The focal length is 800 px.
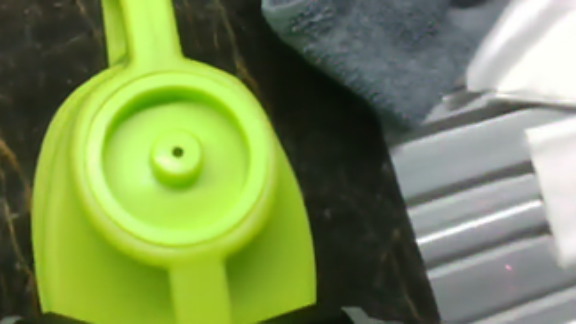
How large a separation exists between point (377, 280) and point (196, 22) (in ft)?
0.619

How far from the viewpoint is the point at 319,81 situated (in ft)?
1.597

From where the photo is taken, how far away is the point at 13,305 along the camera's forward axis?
17.33 inches

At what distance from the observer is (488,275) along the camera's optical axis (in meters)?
0.521

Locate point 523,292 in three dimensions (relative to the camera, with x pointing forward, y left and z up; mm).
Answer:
(527, -144, -79)

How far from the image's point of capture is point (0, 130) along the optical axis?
0.436 meters

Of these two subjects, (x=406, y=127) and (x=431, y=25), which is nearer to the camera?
(x=431, y=25)

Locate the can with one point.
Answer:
(175,180)

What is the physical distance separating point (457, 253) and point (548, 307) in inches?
2.69

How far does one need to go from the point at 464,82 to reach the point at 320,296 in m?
0.157

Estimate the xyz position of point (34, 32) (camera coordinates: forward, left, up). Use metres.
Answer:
(0.439, 0.143, 0.073)

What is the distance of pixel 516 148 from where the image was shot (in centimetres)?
52.3

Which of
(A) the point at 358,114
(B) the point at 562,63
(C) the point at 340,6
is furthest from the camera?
(B) the point at 562,63

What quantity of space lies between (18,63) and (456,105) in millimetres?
266

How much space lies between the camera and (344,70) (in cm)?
44.1

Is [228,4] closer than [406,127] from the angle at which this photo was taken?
Yes

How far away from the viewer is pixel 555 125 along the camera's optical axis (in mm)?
529

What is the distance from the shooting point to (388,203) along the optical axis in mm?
501
